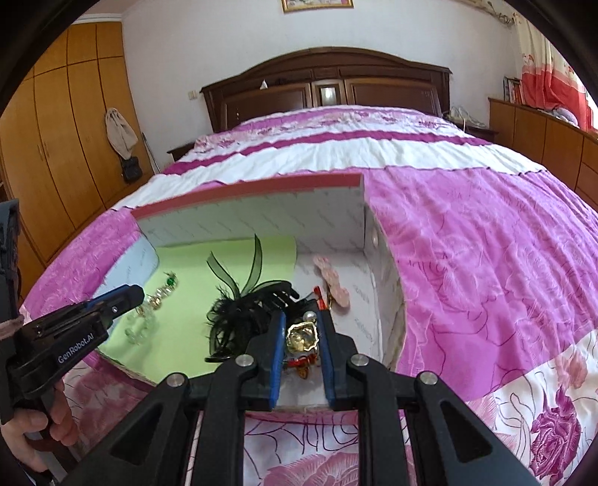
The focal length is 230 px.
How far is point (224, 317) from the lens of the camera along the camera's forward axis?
0.452 feet

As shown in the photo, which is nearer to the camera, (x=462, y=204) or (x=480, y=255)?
(x=480, y=255)

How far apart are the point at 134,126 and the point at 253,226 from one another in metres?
2.485

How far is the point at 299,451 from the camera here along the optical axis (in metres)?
0.099

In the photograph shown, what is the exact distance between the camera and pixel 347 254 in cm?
22.1

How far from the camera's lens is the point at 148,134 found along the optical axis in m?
1.719

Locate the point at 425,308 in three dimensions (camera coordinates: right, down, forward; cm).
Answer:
(9.6, 3.7, 15.4)

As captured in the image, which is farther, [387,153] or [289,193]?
[387,153]

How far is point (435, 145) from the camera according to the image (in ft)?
1.791

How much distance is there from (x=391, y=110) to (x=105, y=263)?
5.083 feet

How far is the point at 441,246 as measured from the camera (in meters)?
0.195

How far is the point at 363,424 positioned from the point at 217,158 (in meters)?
0.920

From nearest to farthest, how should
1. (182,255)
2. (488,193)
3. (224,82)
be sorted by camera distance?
(182,255)
(488,193)
(224,82)

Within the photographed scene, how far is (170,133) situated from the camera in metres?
1.728

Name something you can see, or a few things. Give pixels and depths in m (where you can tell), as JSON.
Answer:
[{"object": "gold ornament", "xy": [301, 336]}, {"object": "black feather hairpiece", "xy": [235, 314], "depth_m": 0.134}]

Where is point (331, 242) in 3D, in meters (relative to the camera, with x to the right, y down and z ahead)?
(0.031, -0.017, 0.223)

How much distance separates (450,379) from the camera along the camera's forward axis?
0.109 metres

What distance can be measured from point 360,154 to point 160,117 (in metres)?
2.196
